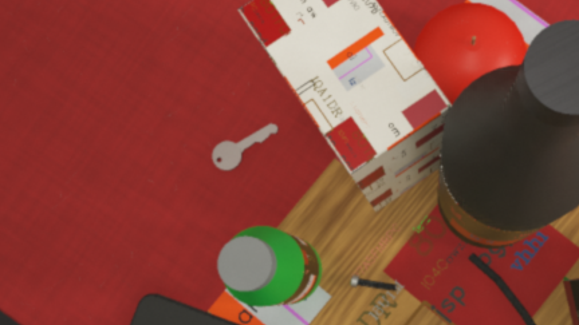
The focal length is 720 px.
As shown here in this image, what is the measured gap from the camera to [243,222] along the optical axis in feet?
1.752

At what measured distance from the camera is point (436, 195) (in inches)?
20.09

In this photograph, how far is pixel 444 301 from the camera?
496 millimetres

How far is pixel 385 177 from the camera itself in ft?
1.359

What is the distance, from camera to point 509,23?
18.17 inches
